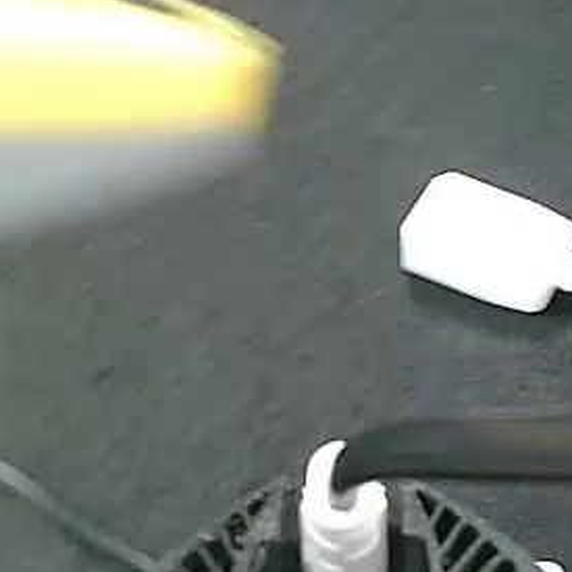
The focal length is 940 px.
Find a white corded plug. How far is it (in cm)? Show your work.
Location: (475, 238)
Edges: (476, 296), (514, 194)
Size in pixels = √((514 - 476)² + (296 - 194)²) = 109 px
Actual size ≈ 3.6 cm
Distance = focal length × actual size / size in pixels = 940 × 3.6 / 109 = 31.0 cm
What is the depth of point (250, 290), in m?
0.312
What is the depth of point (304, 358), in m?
0.296
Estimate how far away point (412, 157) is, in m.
0.341
